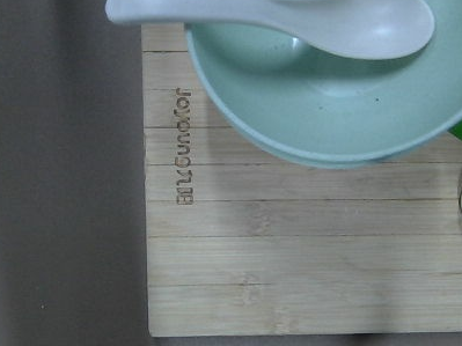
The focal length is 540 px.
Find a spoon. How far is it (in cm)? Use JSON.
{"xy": [371, 21], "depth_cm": 25.5}
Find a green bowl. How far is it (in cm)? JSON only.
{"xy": [310, 107], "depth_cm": 26.4}
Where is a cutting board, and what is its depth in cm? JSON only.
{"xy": [268, 245], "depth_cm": 33.1}
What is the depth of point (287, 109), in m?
0.259
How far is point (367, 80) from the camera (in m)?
0.265
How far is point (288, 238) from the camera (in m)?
0.331
